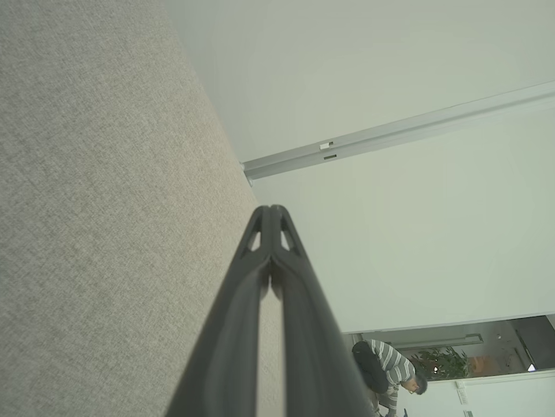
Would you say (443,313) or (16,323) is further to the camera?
(443,313)

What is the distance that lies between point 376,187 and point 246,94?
0.450 m

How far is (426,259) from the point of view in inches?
39.37

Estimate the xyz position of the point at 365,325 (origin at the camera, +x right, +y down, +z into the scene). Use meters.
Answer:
(0.395, 0.525, 1.295)

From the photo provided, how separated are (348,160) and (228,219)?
0.543 metres

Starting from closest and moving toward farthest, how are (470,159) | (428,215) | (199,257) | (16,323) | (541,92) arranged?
1. (16,323)
2. (199,257)
3. (541,92)
4. (470,159)
5. (428,215)

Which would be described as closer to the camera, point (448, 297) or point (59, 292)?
point (59, 292)

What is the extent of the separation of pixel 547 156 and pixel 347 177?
50.8cm

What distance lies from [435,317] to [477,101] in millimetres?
933

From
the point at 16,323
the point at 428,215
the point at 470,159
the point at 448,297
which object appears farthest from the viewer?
the point at 448,297

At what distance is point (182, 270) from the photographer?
0.721 ft

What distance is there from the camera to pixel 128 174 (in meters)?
0.181

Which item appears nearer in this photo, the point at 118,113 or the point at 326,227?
the point at 118,113

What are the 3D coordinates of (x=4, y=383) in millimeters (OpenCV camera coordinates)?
(-111, 71, 103)

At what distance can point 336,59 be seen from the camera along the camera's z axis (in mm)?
604

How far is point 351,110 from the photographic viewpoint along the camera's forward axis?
0.679 metres

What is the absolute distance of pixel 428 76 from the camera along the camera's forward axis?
2.030 feet

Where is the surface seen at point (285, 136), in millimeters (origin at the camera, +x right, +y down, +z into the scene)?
(22, -186, 728)

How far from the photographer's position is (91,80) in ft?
0.540

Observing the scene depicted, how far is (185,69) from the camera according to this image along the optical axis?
0.292 meters

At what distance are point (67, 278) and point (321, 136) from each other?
0.666 m

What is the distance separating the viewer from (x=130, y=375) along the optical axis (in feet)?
0.524

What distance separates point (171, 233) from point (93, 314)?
80 millimetres
